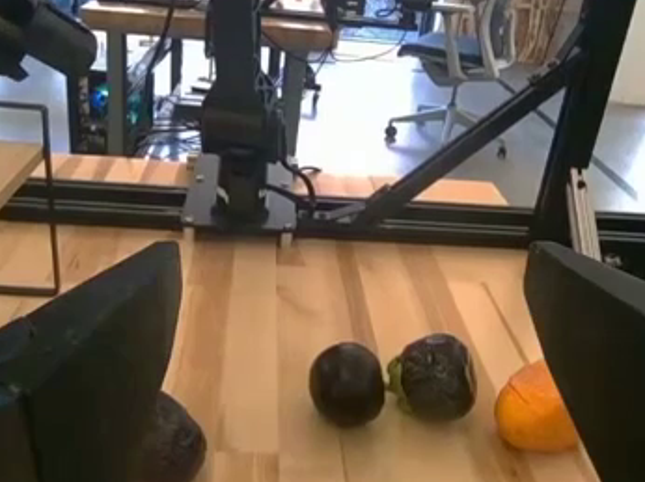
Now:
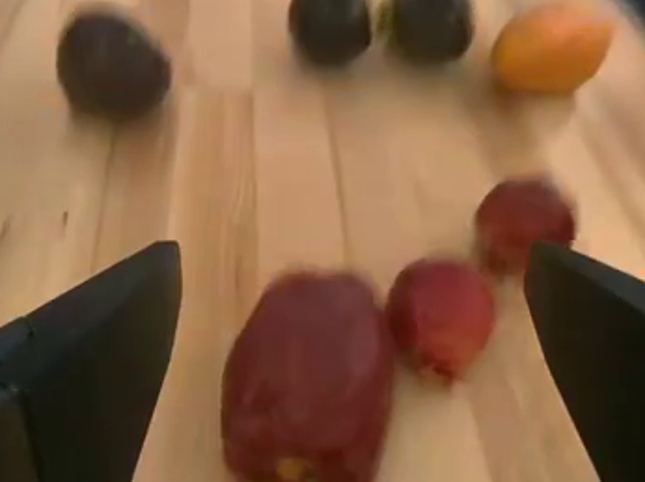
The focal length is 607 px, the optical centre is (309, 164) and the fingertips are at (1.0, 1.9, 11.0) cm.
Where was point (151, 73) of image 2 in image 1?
[189, 453]
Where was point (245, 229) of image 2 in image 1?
out of view
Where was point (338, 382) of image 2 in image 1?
out of view
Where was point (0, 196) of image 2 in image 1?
out of view
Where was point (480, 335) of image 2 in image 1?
out of view
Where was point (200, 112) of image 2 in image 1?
[230, 478]
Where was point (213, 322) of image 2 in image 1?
out of view
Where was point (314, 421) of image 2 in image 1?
out of view
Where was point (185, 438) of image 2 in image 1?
out of view
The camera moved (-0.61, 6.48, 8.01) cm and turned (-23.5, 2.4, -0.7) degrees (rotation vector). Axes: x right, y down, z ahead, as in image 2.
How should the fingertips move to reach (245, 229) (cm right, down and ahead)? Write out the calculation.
In image 1: out of view, so can't triangulate
Depth by eye: about 30.6 cm
Right of the camera = (x - centre x) * depth / focal length = (245 - 309) * 30.6 / 607 = -3.2 cm
Down from the camera = (y - centre y) * depth / focal length = (229 - 164) * 30.6 / 607 = 3.3 cm
From the fingertips = (right, down, depth) - fingertips = (-3.2, 3.3, 30.6) - (1.0, 1.9, 11.0) = (-4.2, 1.4, 19.6) cm
Is that point where the fingertips would close? no
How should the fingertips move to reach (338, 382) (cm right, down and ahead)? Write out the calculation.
In image 1: out of view, so can't triangulate
Depth by eye: about 20.3 cm
Right of the camera = (x - centre x) * depth / focal length = (338 - 309) * 20.3 / 607 = 1.0 cm
Down from the camera = (y - centre y) * depth / focal length = (382 - 164) * 20.3 / 607 = 7.3 cm
From the fingertips = (right, down, depth) - fingertips = (1.0, 7.3, 20.3) - (1.0, 1.9, 11.0) = (0.0, 5.4, 9.3) cm
Is that point where the fingertips would close? no
